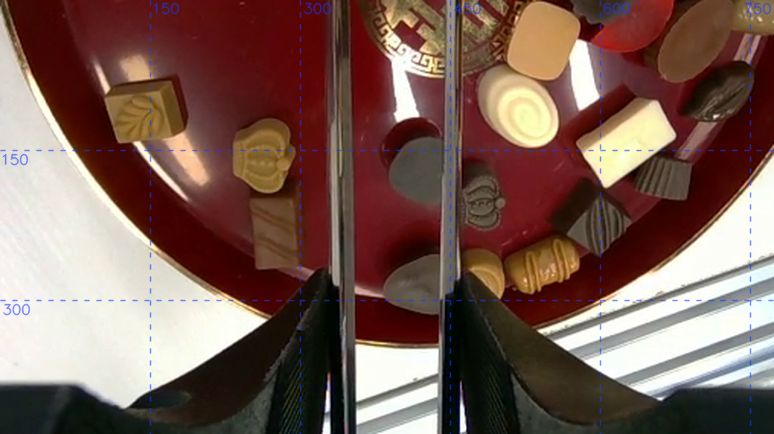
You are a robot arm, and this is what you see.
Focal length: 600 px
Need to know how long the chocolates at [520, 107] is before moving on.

1.5 inches

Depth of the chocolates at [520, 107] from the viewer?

9.3 inches

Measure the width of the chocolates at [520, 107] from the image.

1.0 inches

